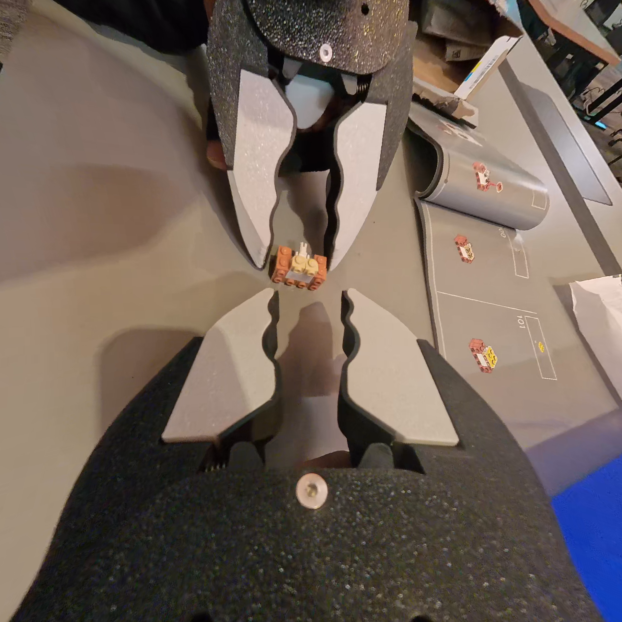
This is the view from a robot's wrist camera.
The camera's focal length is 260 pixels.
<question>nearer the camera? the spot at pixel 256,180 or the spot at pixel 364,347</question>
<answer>That's the spot at pixel 364,347.</answer>
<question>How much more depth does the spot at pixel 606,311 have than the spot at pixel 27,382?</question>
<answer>By about 12.4 cm.</answer>
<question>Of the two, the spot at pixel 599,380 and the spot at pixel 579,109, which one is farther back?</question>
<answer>I'd go with the spot at pixel 579,109.</answer>
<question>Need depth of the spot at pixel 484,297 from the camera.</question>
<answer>22.5 cm or so.</answer>
